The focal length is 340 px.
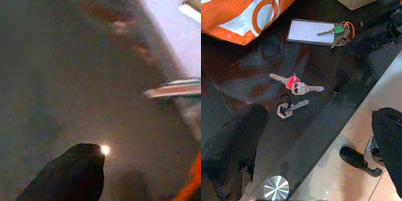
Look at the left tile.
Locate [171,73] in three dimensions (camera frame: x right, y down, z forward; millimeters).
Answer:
(26, -10, 124)

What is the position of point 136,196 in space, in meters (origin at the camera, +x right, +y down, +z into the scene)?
(0.012, 0.033, 0.115)

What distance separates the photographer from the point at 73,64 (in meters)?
0.140

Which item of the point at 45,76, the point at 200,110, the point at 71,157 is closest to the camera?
the point at 71,157

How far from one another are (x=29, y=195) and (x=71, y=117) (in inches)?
2.31

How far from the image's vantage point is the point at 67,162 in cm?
8.9

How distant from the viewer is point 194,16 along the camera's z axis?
0.416 feet

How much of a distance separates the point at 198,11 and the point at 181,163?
0.057 m

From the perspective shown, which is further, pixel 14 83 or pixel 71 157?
pixel 14 83

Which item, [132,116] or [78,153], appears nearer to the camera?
[78,153]

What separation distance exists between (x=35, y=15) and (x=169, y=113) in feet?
0.239

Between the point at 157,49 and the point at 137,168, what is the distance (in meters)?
0.045

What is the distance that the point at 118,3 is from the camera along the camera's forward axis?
14.2 cm

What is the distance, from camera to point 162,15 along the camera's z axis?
0.435 ft

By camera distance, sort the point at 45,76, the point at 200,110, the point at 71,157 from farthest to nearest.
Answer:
the point at 45,76, the point at 200,110, the point at 71,157

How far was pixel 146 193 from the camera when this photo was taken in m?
0.114

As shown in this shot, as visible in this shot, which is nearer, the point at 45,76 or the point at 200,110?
the point at 200,110

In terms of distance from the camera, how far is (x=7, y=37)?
154mm

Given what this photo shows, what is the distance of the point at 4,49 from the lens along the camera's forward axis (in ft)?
0.499

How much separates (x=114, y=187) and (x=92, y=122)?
2.6 centimetres

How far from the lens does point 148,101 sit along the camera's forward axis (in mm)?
125

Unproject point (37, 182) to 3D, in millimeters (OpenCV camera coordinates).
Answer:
(-14, 19, 81)

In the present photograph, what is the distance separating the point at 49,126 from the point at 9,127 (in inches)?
0.64
